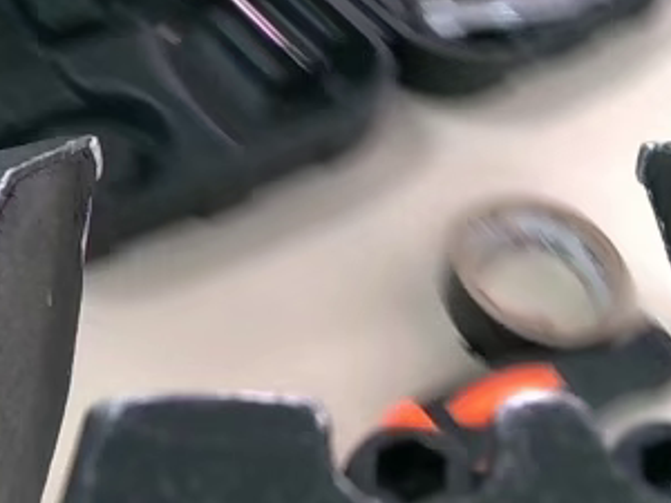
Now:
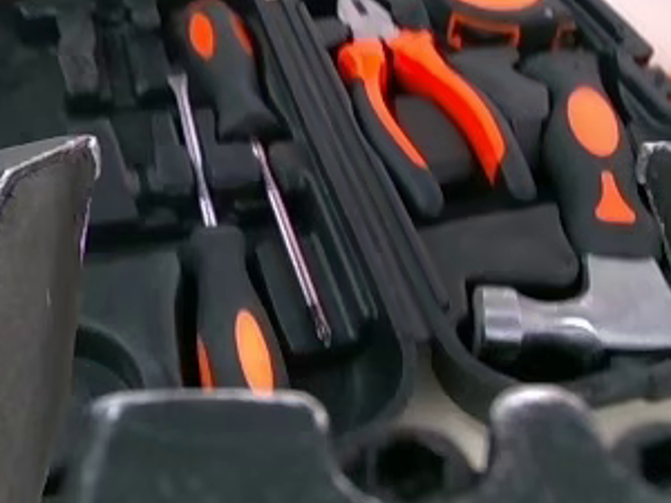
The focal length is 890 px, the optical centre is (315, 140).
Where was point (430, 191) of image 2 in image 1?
out of view
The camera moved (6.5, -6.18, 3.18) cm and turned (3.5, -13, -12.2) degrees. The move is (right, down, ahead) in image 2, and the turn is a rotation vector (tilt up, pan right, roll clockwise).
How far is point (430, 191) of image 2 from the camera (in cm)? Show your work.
In image 1: out of view, so can't triangulate
Estimated depth ≈ 30.5 cm
